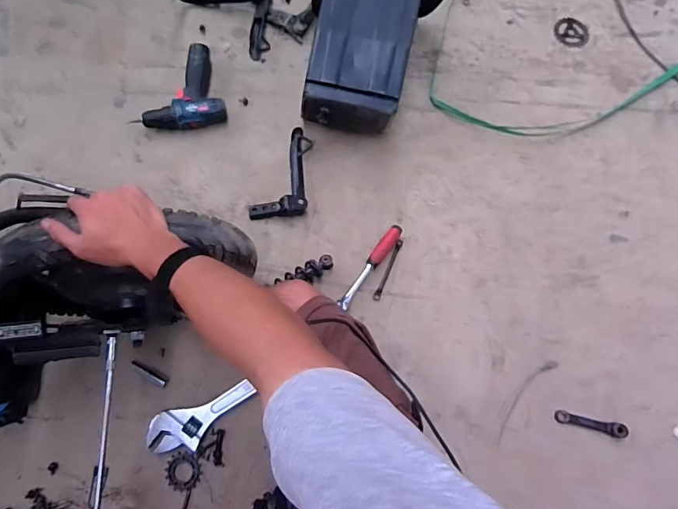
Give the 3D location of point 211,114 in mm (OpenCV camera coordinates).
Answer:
(-279, -302, 924)

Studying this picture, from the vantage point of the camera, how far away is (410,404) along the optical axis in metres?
0.597

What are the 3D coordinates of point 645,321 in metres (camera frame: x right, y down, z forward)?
(0.611, 0.137, 0.968)

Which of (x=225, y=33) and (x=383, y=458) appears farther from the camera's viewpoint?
(x=225, y=33)

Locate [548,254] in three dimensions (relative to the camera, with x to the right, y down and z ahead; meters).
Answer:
(0.428, 0.001, 0.972)

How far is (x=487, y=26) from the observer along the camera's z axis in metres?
1.134

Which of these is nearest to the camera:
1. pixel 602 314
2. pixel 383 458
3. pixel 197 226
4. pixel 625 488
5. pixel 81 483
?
pixel 383 458

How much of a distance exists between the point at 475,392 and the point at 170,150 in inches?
31.34

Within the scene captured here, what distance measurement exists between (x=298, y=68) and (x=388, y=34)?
234 millimetres

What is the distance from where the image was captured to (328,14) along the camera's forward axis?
85.1 cm

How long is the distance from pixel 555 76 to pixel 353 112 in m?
0.552

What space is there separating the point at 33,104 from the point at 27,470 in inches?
29.25

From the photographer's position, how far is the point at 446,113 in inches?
40.56

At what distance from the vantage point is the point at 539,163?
103.7cm

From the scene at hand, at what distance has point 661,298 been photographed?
984 millimetres

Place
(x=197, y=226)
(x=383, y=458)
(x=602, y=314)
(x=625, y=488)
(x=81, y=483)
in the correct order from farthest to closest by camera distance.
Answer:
(x=602, y=314), (x=625, y=488), (x=81, y=483), (x=197, y=226), (x=383, y=458)

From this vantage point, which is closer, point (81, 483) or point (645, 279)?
point (81, 483)

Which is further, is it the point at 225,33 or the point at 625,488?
the point at 225,33

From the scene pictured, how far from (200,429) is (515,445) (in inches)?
22.95

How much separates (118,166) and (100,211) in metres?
0.485

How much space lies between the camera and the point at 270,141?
957 mm

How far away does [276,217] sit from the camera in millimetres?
921

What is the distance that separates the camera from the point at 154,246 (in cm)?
45.4
